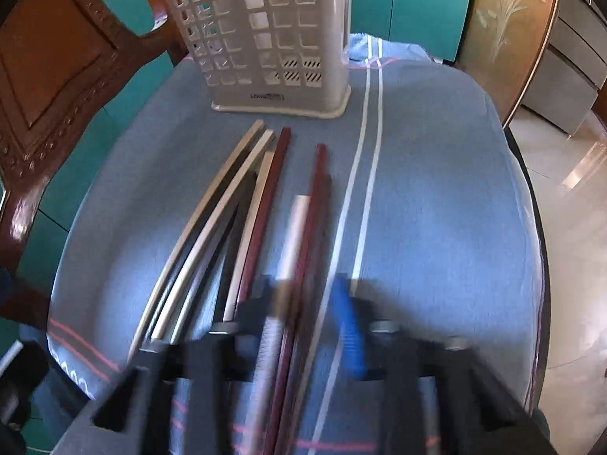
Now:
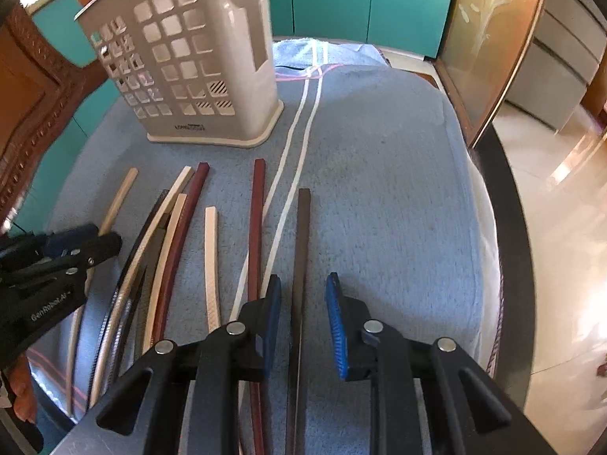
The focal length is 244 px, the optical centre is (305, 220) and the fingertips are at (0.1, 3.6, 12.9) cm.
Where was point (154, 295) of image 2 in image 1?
[242, 251]
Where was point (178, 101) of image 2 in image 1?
[264, 70]
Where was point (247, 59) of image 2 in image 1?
[339, 38]
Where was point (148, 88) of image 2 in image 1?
[231, 55]
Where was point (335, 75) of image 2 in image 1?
[393, 67]
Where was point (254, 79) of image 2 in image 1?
[342, 58]
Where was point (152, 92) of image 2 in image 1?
[235, 59]
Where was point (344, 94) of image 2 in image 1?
[405, 83]
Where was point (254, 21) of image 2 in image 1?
[346, 8]
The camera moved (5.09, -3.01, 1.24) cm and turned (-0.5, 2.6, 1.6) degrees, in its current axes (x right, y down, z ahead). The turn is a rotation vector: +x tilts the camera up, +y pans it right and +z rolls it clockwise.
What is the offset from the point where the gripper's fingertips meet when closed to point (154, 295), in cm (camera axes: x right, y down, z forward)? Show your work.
Match in image 1: (242, 251)
Lens distortion: too large to triangulate
Estimated depth ≈ 12.2 cm
Right of the camera ≈ -9.2 cm
Down from the camera ≈ 4.6 cm
Offset = (right, down, depth) − fingertips = (-9.2, 4.6, 12.2) − (0.1, 3.6, 12.9) = (-9.3, 1.0, -0.7) cm
Would the fingertips close on that exact spot? no
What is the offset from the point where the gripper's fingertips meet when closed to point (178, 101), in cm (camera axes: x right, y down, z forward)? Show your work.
Match in image 1: (264, 70)
Lens distortion: too large to triangulate
Estimated depth ≈ 14.8 cm
Right of the camera ≈ -9.5 cm
Down from the camera ≈ -8.9 cm
Offset = (right, down, depth) − fingertips = (-9.5, -8.9, 14.8) − (0.1, 3.6, 12.9) = (-9.6, -12.5, 1.9) cm
Would the fingertips close on that exact spot? no
